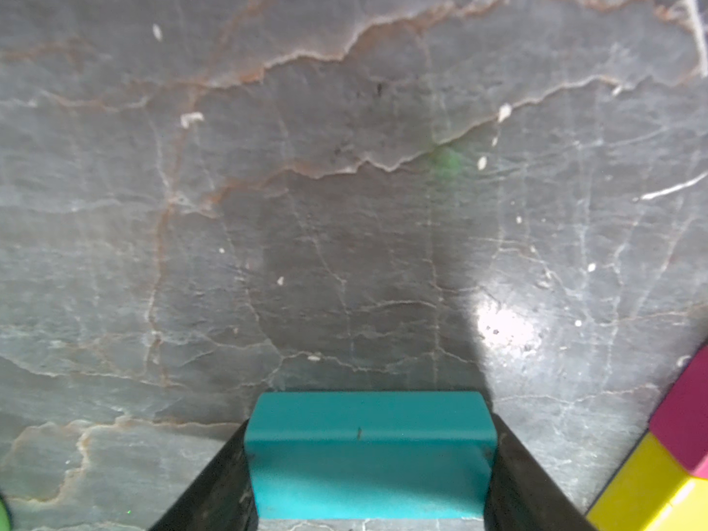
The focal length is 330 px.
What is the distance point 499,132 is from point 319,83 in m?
0.037

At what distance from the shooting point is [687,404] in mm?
82

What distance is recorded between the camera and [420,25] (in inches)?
2.29

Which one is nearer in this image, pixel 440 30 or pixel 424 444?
pixel 440 30

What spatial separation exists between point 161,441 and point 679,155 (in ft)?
0.485

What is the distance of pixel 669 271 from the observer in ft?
0.243

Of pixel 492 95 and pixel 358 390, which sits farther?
pixel 358 390

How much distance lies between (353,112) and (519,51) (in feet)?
0.108

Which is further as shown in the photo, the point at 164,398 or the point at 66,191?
the point at 164,398

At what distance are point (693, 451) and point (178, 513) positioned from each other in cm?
12.0

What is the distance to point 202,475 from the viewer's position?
0.074 metres

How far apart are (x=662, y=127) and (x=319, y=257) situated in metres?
0.076

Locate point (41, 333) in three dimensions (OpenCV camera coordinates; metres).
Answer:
(-0.079, 0.016, 0.088)

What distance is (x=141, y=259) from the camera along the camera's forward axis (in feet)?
0.258

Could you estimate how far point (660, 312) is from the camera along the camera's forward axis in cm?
7.8

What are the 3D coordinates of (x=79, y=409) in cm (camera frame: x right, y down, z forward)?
(-7.7, 3.8, 9.7)

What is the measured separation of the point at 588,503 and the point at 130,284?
15.0 cm

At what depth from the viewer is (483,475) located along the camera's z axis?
0.080 m

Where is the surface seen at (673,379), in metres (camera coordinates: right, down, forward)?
(0.088, 0.029, 0.086)

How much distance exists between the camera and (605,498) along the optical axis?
10.2 centimetres

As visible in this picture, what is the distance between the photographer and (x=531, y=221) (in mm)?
71
